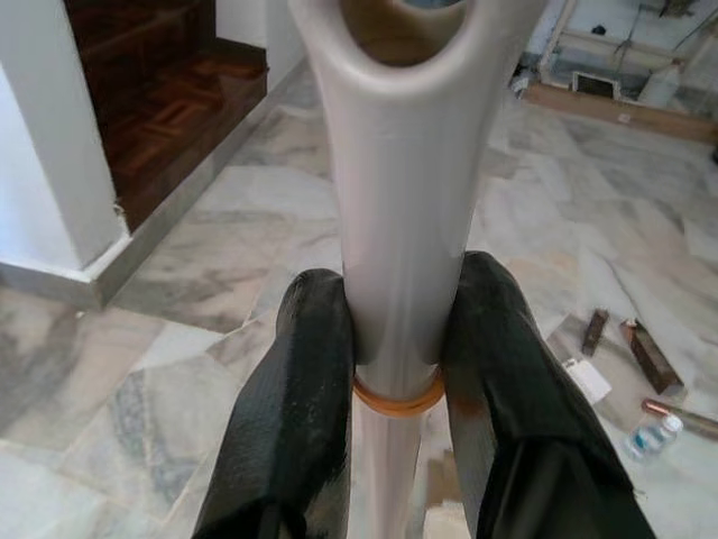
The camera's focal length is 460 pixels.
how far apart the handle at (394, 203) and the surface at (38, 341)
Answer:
42.8 inches.
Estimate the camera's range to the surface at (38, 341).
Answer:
35.9 inches.
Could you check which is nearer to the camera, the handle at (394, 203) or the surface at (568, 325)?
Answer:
The handle at (394, 203).
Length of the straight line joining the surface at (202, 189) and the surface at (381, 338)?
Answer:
53.3 inches.
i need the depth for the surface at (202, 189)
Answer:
52.3 inches.
